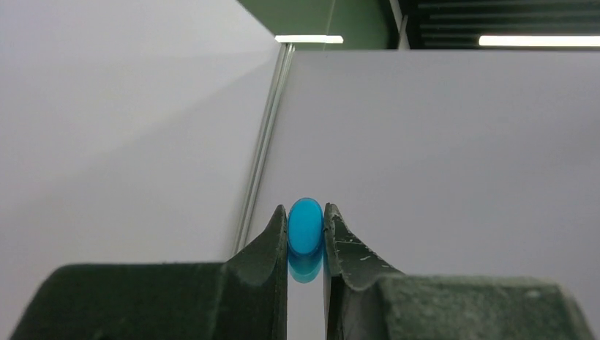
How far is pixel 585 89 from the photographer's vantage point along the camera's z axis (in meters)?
0.670

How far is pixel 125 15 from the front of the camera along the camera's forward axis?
1.857 feet

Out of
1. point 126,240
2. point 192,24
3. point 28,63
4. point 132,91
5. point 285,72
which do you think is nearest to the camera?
point 28,63

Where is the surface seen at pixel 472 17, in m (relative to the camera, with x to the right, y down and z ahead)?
(1.780, -1.569, 3.188)

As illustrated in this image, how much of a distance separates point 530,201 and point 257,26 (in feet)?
2.653

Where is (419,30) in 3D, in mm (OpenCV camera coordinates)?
(1338, -1559, 3480)

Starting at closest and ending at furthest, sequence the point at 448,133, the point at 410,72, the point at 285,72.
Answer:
the point at 448,133
the point at 410,72
the point at 285,72

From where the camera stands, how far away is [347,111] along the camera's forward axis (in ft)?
2.946

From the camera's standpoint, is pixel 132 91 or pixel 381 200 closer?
pixel 132 91

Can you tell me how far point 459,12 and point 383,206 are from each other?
3271 mm

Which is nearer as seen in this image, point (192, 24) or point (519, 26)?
point (192, 24)

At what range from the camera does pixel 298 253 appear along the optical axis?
0.390 ft

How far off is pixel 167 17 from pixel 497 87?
0.760m

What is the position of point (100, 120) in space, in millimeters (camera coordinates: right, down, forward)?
(-352, -87, 563)

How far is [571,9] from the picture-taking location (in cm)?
252.9

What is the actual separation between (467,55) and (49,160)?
0.912 m

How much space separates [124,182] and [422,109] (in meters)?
0.710

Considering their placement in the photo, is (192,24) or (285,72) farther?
(285,72)

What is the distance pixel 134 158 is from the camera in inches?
24.71

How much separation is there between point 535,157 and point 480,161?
0.364ft

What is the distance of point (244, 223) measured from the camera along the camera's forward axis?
0.960 meters

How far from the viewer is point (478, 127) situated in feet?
2.452

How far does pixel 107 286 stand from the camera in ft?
0.113
